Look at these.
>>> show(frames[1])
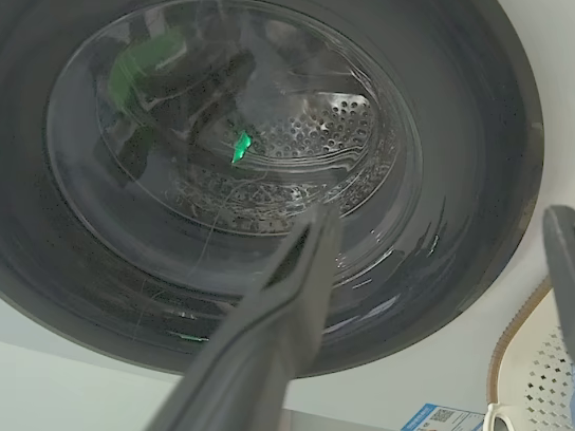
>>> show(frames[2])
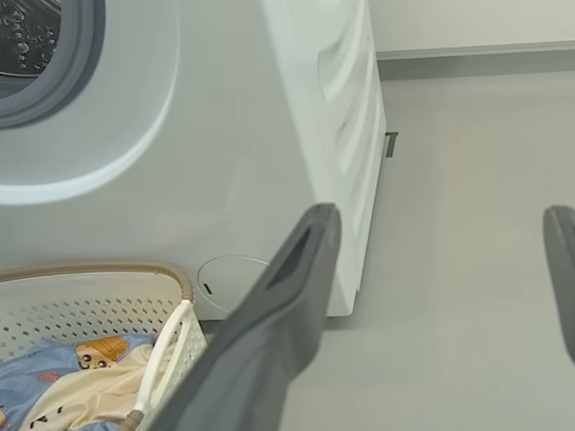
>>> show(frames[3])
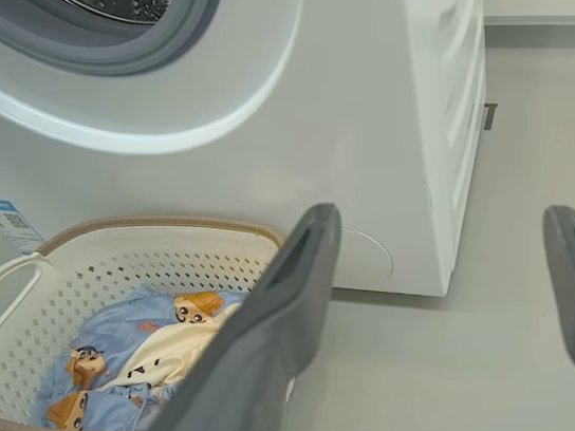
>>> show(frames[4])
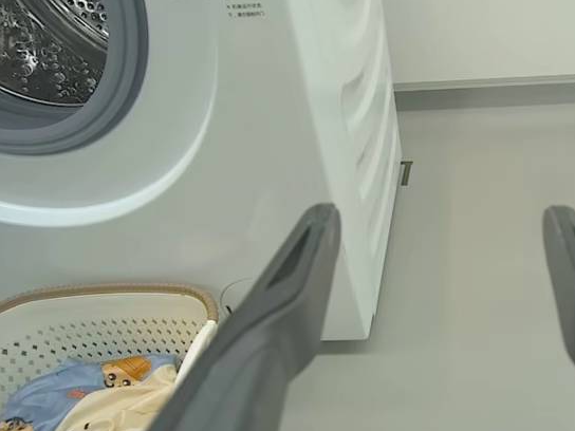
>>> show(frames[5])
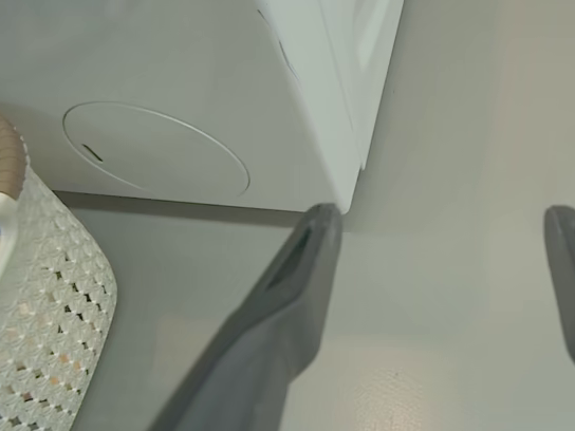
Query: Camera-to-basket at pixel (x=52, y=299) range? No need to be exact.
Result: Looks like 30cm.
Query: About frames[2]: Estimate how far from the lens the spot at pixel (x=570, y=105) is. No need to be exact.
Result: Roughly 82cm from the viewpoint.
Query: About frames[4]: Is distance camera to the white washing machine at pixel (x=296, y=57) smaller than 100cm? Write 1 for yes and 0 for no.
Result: 1
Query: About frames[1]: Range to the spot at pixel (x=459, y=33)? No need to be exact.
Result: Around 31cm.
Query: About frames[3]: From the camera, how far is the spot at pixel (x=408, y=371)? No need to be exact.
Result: Somewhere near 51cm.
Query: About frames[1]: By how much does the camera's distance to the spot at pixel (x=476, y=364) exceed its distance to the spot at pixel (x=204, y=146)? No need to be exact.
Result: The spot at pixel (x=476, y=364) is 9cm farther back.
